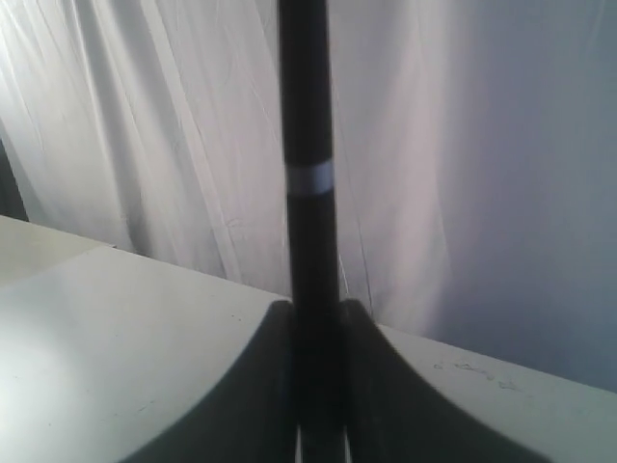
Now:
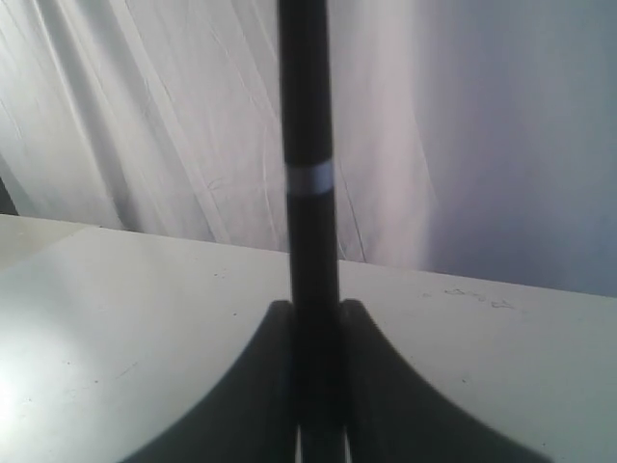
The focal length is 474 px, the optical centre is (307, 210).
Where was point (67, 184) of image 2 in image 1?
[82, 198]
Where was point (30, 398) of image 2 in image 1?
[46, 424]
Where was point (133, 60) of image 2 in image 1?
[170, 97]
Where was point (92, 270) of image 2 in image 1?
[105, 293]
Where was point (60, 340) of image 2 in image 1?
[75, 365]
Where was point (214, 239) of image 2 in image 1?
[225, 276]
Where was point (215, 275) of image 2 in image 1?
[229, 316]
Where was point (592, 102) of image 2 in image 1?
[605, 211]
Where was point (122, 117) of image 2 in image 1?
[150, 145]
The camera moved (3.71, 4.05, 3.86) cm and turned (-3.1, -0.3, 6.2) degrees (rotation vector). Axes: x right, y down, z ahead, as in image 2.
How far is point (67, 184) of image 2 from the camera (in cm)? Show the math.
In image 1: (82, 198)
Lens distortion: small
With the camera's turn undone = (82, 198) rotated by (3.1, 0.3, -6.2) degrees = (83, 197)
Disparity in x = 83 − 67 = 16 px
Pixels from centre = 83 − 307 = -224 px
Depth = (focal length × move right − pixels from centre × move ahead) ÷ disparity = (474 × 3.71 − (-224) × 3.86) ÷ 16 = (1758.54 − (-864.64)) ÷ 16 = 2623.18 ÷ 16 = 163.9 cm
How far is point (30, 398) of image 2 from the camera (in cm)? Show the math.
In image 1: (46, 424)
Lens distortion: small
With the camera's turn undone = (46, 424) rotated by (3.1, 0.3, -6.2) degrees = (78, 419)
Disparity in x = 78 − 30 = 48 px
Pixels from centre = 78 − 307 = -229 px
Depth = (focal length × move right − pixels from centre × move ahead) ÷ disparity = (474 × 3.71 − (-229) × 3.86) ÷ 48 = (1758.54 − (-883.94)) ÷ 48 = 2642.48 ÷ 48 = 55.1 cm
